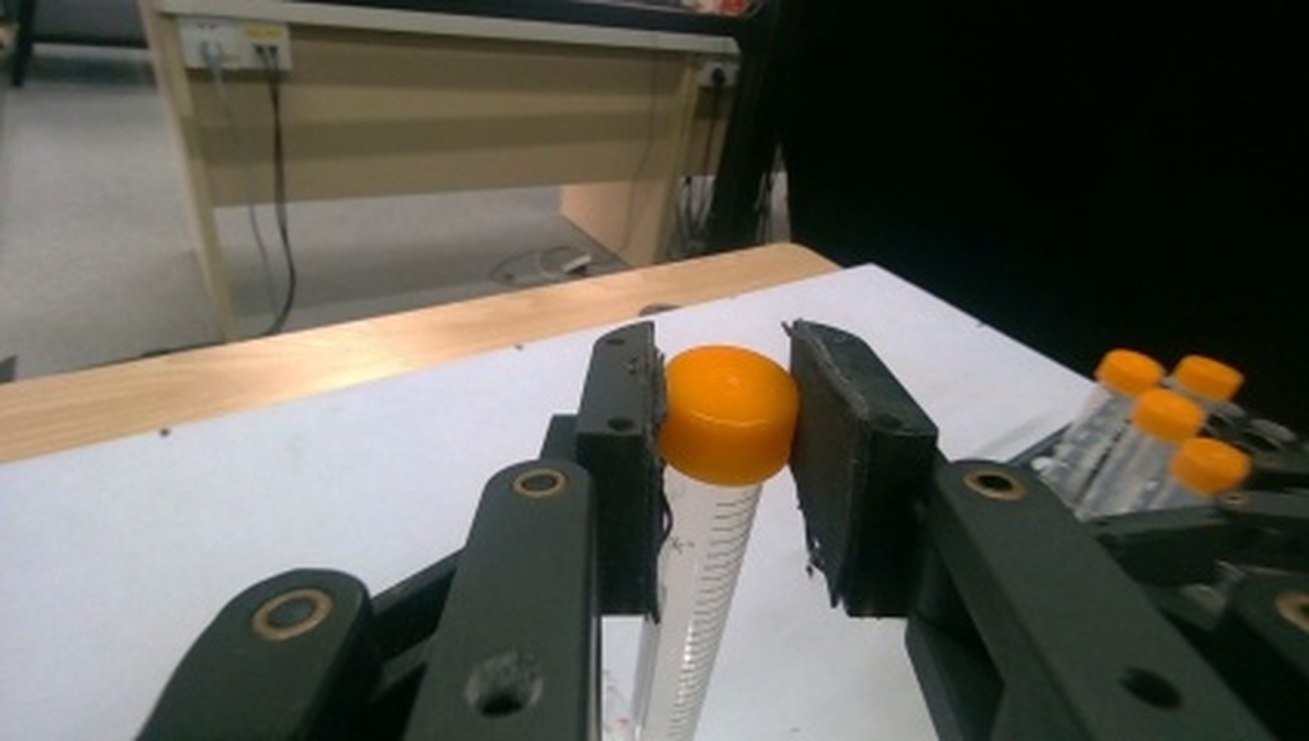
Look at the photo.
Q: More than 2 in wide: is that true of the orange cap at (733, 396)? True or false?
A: False
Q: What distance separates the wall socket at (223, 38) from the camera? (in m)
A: Approx. 1.211 m
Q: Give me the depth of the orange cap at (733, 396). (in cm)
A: Approx. 9.2 cm
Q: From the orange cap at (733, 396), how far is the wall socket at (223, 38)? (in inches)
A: Approx. 59.1 in
